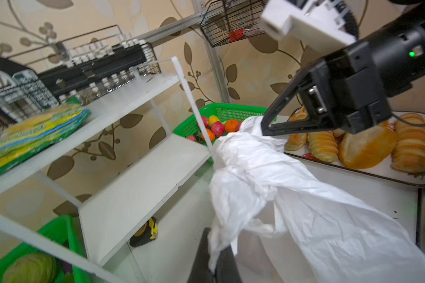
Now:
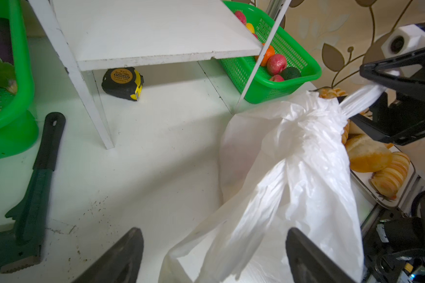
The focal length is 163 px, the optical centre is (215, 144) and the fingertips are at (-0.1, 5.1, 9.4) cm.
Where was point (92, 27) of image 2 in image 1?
[104, 227]
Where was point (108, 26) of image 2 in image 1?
[112, 218]
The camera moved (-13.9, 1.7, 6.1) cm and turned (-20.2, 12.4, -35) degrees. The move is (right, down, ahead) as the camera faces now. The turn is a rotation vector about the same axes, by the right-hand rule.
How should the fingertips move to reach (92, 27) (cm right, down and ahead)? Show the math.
Match in image 1: (104, 227)
Lens distortion: small
Corrected for the turn = (104, 227) rotated by (20.2, -12.4, 35) degrees = (34, 76)
Disparity in x = 34 - 92 = -58 px
Pixels from centre = 34 - 215 = -181 px
Depth = (focal length * move right - pixels from centre * move ahead) / disparity = (163 * (-13.9) - (-181) * 6.1) / (-58) = (-2265.7 - (-1104.1)) / (-58) = -1161.6 / (-58) = 20.0 cm
Right of the camera ~ -15.1 cm
Down from the camera ~ -13.5 cm
From the fingertips = (right, down, depth) - fingertips = (-15.1, -13.5, 20.0) - (-0.1, 5.1, 9.4) = (-15.0, -18.6, 10.6) cm
If I closed now, would that point be between the fingertips? no
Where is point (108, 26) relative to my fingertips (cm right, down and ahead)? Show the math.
Match in image 1: (112, 218)
Lens distortion: small
Corrected for the turn = (112, 218) rotated by (20.2, -12.4, 35) degrees = (48, 73)
Disparity in x = 48 - 108 = -60 px
Pixels from centre = 48 - 215 = -167 px
Depth = (focal length * move right - pixels from centre * move ahead) / disparity = (163 * (-13.9) - (-167) * 6.1) / (-60) = (-2265.7 - (-1018.7)) / (-60) = -1247 / (-60) = 20.8 cm
Right of the camera ~ -13.7 cm
Down from the camera ~ -14.1 cm
From the fingertips = (right, down, depth) - fingertips = (-13.7, -14.1, 20.8) - (-0.1, 5.1, 9.4) = (-13.6, -19.2, 11.4) cm
If I closed now, would that point be between the fingertips? no
